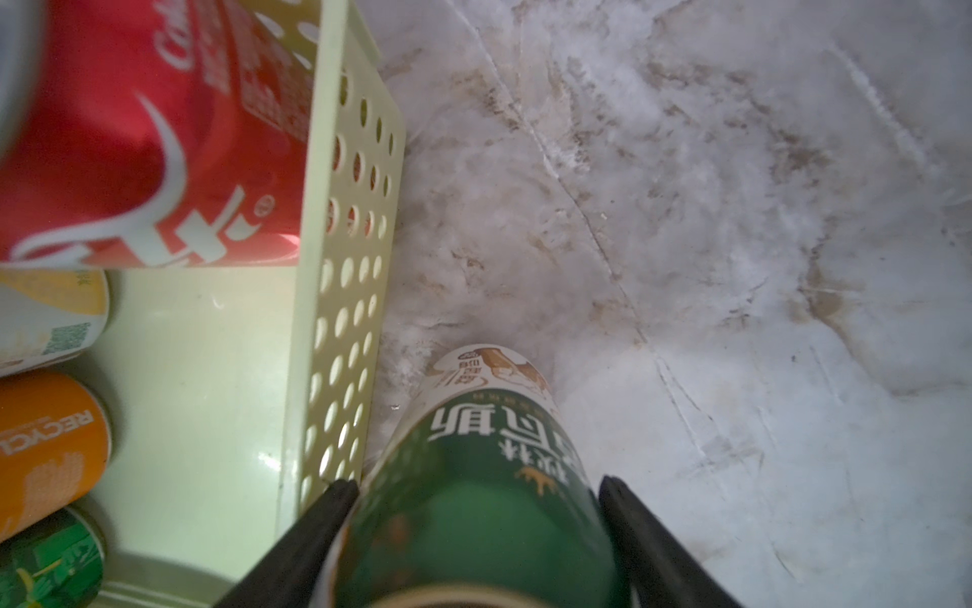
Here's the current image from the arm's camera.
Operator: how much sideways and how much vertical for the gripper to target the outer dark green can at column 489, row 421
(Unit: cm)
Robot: 0.2 right and 2.8 up
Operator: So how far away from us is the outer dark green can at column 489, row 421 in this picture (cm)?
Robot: 8.2
